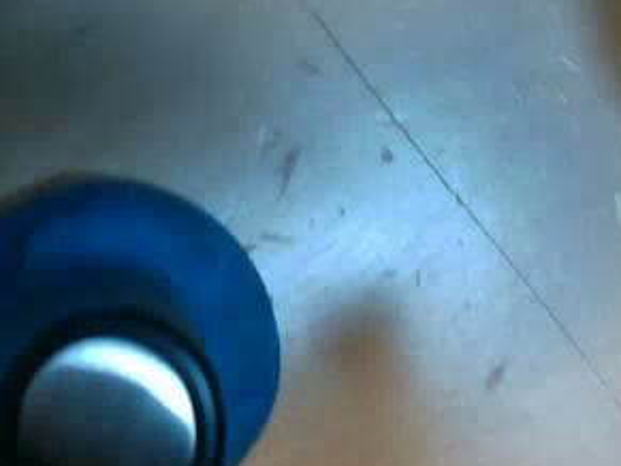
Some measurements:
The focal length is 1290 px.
the spot at (107, 311)/the spot at (494, 133) closer to camera = spot at (107, 311)
the spot at (197, 452)/the spot at (526, 338) closer to camera = spot at (197, 452)
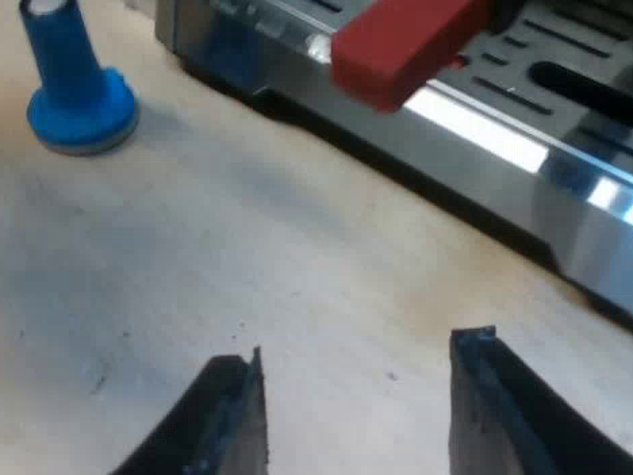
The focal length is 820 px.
the spot at (330, 416)/the spot at (269, 256) closer to camera = spot at (330, 416)
the spot at (240, 179)/the spot at (50, 360) closer to camera = spot at (50, 360)
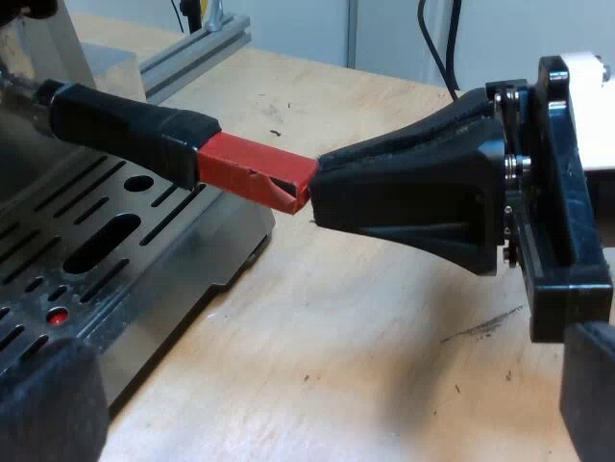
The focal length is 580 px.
the spot at (152, 393)/the spot at (258, 168) closer to camera = spot at (258, 168)
the spot at (166, 55)/the dark-handled metal holder at (135, 130) closer to camera = dark-handled metal holder at (135, 130)
